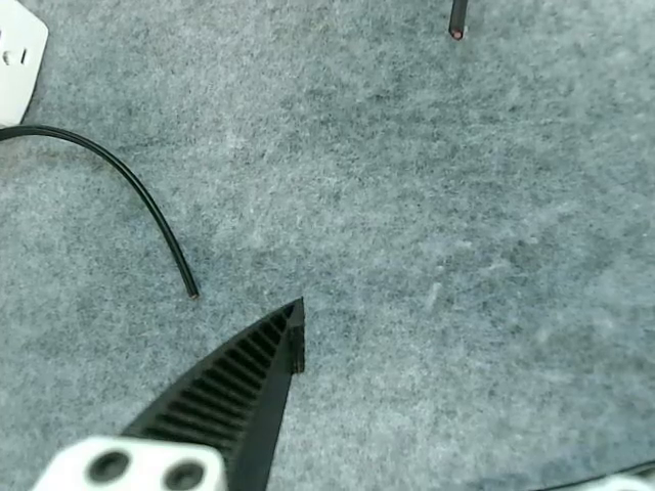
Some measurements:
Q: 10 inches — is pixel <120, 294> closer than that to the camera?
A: Yes.
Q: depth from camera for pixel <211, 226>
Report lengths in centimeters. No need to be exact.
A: Roughly 17 centimeters.
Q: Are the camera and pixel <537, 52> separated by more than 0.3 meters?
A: No.
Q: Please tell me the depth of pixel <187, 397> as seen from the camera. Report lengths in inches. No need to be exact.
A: Roughly 4 inches.
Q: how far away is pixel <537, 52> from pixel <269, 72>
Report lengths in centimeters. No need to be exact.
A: Roughly 9 centimeters.
